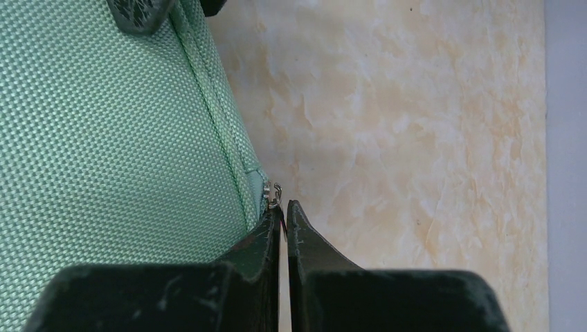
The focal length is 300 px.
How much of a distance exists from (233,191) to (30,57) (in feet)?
0.260

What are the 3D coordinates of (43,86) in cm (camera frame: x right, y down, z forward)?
(-8.1, -2.7, 9.6)

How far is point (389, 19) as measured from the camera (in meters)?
0.281

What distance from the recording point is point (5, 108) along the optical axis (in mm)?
92

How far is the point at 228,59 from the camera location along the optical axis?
0.206m

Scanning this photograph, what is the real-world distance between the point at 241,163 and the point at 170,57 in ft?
0.154

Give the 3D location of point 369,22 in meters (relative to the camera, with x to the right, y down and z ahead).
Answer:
(0.069, -0.132, 0.269)

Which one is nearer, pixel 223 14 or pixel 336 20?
pixel 223 14

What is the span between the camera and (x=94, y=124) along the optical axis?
10.1cm

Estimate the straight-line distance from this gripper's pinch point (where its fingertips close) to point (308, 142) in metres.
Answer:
0.096

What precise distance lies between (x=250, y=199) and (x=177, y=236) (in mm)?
30

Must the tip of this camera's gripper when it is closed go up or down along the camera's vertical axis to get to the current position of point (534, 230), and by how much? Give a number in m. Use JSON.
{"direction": "down", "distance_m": 0.064}

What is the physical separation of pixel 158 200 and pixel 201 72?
50 mm

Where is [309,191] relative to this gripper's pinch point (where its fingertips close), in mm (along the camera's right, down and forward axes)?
(16, -2, 84)

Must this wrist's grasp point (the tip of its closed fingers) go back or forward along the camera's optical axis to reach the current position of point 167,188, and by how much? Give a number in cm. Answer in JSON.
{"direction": "back", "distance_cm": 4.0}

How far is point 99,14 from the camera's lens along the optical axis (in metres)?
0.102

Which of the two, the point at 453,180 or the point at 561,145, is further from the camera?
the point at 561,145

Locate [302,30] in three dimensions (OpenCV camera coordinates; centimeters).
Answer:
(0.7, -10.9, 23.5)

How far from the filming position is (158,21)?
9.9cm

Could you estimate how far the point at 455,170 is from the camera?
32.0 centimetres

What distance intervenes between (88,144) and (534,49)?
53.4 cm

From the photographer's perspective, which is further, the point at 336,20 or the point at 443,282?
the point at 336,20

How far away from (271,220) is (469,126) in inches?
12.21

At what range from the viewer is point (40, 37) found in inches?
3.77

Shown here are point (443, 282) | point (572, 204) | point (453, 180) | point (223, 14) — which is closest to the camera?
point (443, 282)

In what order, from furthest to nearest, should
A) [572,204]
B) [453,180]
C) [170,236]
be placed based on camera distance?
1. [572,204]
2. [453,180]
3. [170,236]

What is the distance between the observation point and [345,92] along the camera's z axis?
0.831 feet
